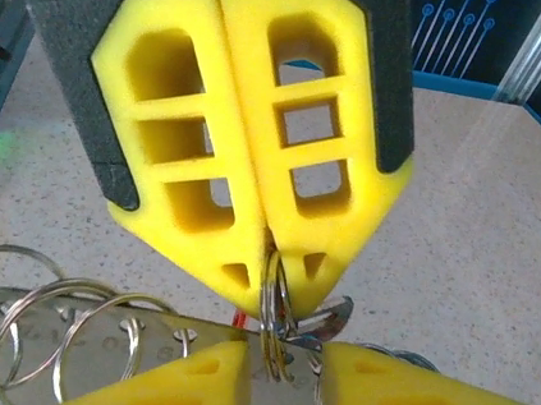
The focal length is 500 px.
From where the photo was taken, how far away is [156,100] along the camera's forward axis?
7.6 cm

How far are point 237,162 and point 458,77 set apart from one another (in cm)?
83.1

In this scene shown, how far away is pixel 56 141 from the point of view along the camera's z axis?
1.412 feet

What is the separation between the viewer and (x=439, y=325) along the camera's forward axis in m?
0.39

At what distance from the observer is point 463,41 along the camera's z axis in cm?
77.4

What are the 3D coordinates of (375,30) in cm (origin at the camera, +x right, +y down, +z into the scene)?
(1.5, -2.5, 7.0)

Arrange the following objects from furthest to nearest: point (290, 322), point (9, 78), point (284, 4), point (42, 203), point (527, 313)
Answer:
point (9, 78)
point (527, 313)
point (42, 203)
point (290, 322)
point (284, 4)

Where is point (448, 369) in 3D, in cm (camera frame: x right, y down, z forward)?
(12.6, 11.9, 35.8)

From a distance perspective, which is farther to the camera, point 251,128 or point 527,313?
point 527,313

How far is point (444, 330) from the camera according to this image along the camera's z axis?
0.39 m

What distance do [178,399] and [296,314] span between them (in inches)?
1.17

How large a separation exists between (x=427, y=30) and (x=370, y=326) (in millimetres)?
550

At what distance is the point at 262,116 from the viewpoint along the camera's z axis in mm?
77

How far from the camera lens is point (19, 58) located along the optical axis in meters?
0.51

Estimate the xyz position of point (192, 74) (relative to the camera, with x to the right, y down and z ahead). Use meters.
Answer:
(-0.014, -0.022, 0.086)

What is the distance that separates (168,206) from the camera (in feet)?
0.28

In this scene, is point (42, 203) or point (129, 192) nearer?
point (129, 192)

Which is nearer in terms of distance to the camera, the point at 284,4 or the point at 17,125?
the point at 284,4

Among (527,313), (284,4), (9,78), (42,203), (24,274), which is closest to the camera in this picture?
(284,4)

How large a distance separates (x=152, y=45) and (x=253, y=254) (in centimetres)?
3.9

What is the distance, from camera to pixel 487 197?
547 mm

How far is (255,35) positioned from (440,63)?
0.80m
